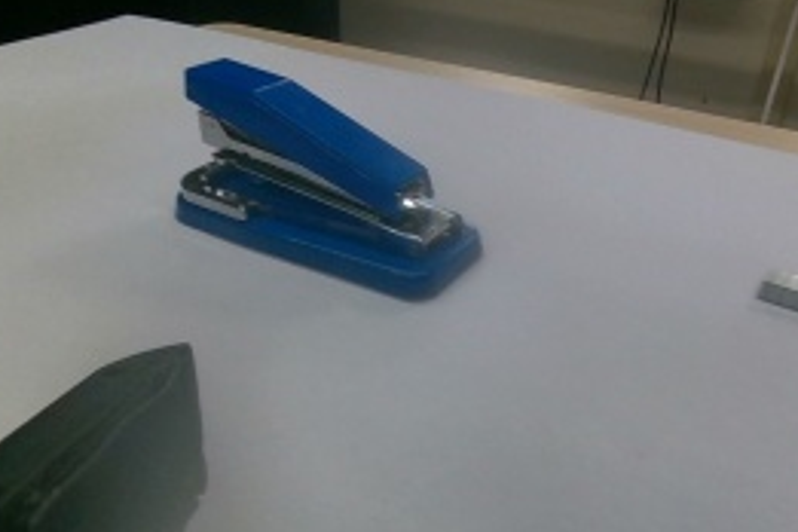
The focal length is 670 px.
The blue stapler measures 6 cm across.
